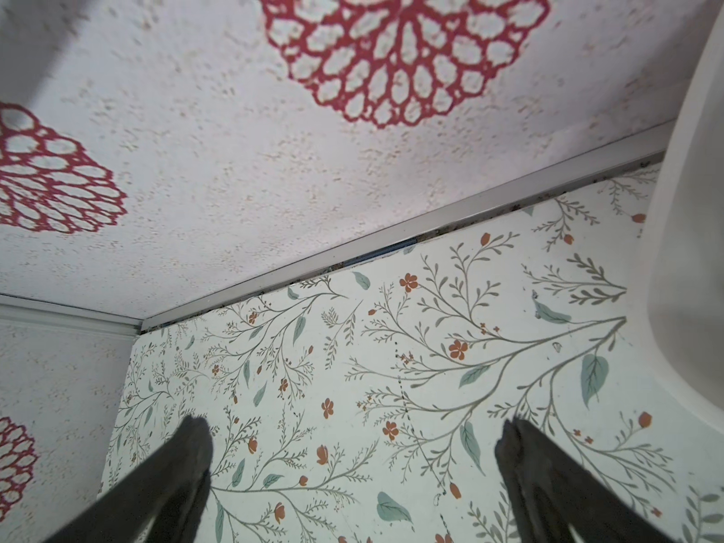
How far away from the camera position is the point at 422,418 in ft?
0.852

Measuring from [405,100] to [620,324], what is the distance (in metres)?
0.210

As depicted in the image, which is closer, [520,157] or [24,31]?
[24,31]

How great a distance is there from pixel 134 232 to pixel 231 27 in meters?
0.288

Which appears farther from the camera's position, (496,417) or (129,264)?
(129,264)

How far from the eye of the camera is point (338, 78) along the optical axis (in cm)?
20.8

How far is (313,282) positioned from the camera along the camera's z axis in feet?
1.236

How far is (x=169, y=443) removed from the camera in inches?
3.15

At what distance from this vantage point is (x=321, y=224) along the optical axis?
36.9 centimetres

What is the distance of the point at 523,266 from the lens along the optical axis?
0.248 meters

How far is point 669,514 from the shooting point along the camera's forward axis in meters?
0.171

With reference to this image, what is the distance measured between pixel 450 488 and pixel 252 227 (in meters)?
0.317

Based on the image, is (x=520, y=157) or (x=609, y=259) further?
(x=520, y=157)

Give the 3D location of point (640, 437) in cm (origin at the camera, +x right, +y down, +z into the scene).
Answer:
(16.8, 9.4, 18.5)

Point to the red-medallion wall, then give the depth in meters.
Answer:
(212, 164), 0.274 meters

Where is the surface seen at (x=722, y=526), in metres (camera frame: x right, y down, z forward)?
(0.187, 0.124, 0.160)

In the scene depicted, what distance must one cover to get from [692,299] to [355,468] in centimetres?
27.3

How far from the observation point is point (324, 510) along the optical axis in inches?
11.27
